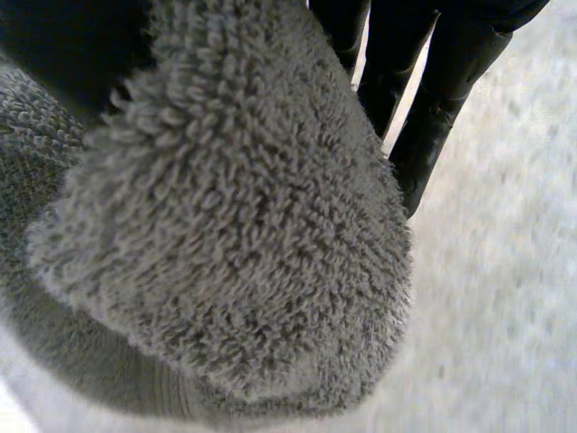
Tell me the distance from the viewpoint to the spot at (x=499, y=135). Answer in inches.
22.6 in
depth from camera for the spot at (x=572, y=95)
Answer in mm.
602 mm
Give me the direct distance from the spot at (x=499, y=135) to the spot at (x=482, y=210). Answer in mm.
142 mm
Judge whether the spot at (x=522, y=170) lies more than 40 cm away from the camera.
yes
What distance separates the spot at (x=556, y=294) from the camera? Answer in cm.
48.2 cm
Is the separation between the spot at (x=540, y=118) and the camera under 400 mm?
no
